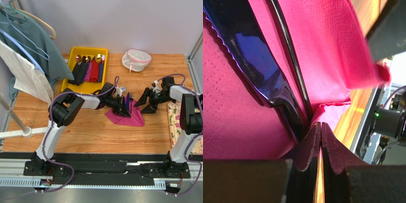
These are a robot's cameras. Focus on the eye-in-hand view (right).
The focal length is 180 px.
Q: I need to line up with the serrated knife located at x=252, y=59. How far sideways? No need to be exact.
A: 3 cm left
